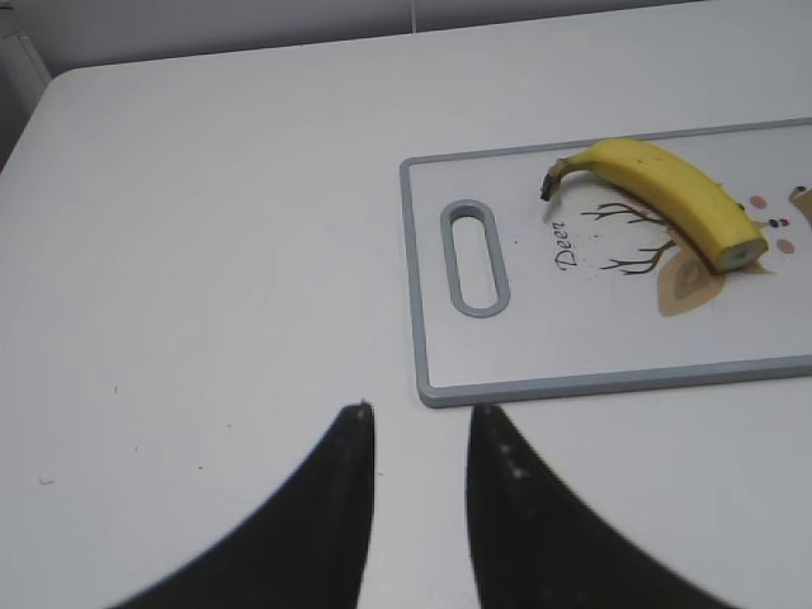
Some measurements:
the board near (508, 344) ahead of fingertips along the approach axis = 254 millimeters.
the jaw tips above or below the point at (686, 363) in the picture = Below.
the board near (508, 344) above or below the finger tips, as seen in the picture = Above.
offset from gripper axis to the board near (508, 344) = Right by 59 millimeters and down by 100 millimeters.
